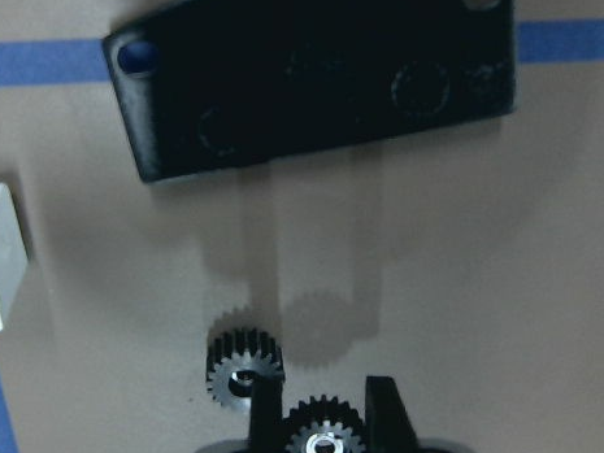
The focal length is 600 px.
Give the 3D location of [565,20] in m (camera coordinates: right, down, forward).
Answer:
(0.063, -0.049, 0.144)

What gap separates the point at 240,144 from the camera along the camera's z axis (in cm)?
13.5

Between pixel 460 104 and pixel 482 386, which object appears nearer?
pixel 460 104

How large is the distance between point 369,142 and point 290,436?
0.075 m

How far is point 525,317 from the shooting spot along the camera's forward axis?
180 mm

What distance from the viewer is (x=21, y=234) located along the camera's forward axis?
0.148 meters

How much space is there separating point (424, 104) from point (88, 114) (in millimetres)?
78

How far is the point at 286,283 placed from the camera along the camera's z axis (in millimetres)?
165

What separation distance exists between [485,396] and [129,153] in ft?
0.426

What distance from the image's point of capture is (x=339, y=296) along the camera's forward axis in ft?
0.554

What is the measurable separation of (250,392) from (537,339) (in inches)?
3.43

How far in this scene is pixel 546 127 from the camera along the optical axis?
155mm

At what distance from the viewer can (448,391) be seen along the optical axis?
0.189m

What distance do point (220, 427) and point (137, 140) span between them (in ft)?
0.313

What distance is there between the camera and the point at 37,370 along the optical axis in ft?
0.544

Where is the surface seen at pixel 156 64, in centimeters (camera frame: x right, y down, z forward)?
(-3.1, -3.5, 12.6)

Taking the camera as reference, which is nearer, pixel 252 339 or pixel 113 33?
pixel 113 33

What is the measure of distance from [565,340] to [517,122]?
7.3cm

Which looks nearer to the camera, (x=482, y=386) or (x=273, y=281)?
(x=273, y=281)

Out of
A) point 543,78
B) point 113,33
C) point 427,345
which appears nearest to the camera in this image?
point 113,33

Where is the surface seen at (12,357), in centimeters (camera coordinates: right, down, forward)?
(-7.9, 3.6, 16.3)

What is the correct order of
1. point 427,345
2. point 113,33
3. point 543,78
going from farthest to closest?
point 427,345, point 543,78, point 113,33

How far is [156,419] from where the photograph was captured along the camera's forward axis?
17.9 centimetres
